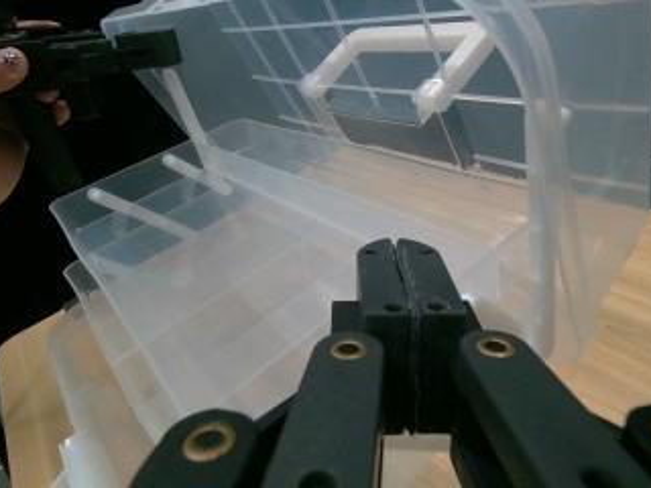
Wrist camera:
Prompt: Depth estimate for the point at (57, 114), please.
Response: 33.1 centimetres

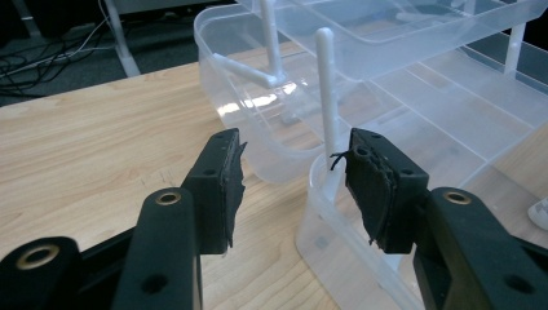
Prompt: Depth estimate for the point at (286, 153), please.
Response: 24.3 centimetres

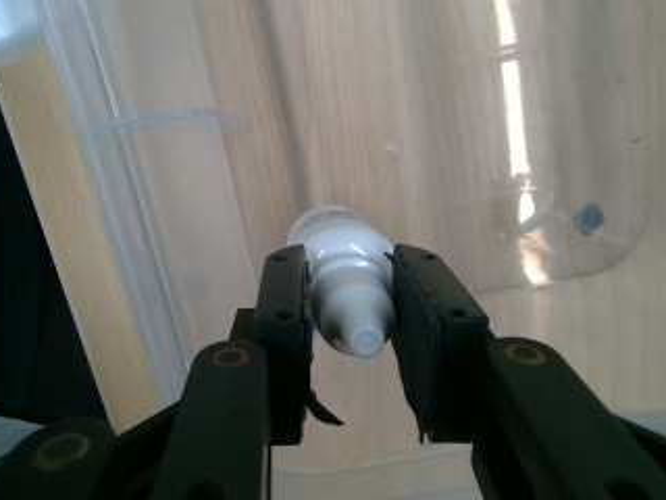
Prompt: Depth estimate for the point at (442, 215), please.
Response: 19.7 centimetres

